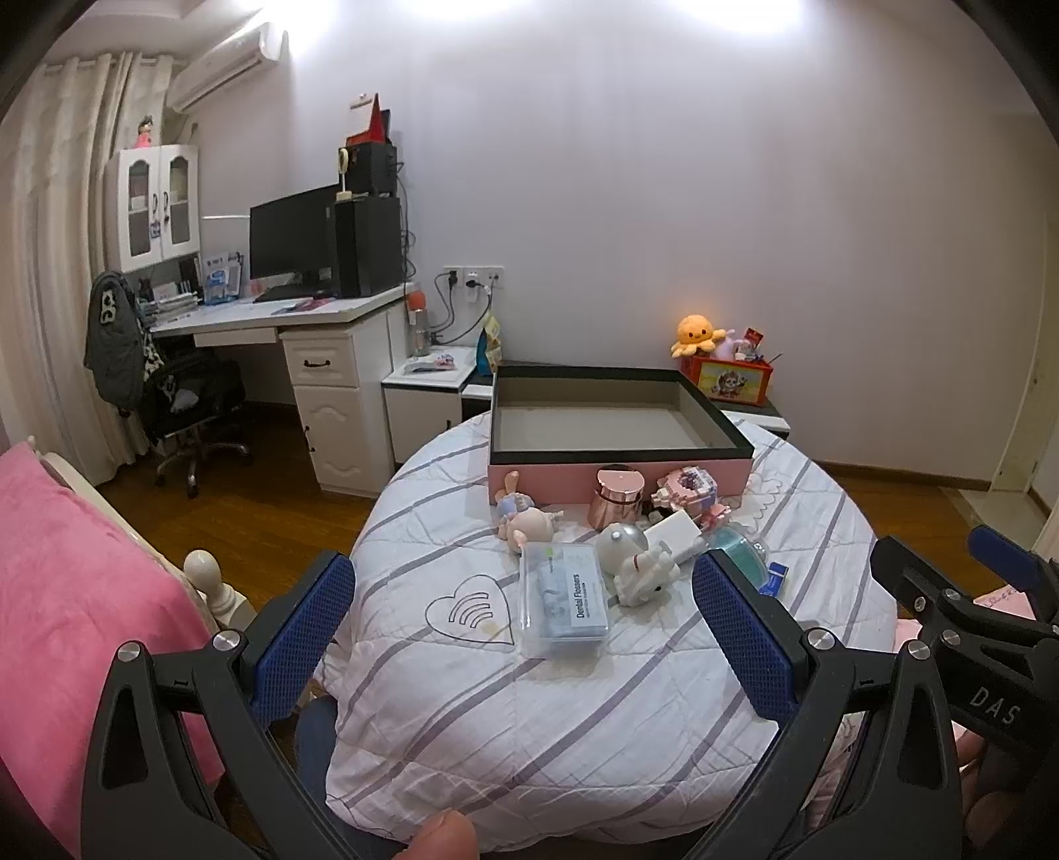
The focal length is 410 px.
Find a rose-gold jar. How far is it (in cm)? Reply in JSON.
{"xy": [619, 488], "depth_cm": 34.9}
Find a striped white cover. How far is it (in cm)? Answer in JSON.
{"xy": [637, 745], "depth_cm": 18.8}
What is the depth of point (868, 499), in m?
1.441
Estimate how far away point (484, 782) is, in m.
0.184
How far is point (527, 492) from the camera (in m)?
0.396
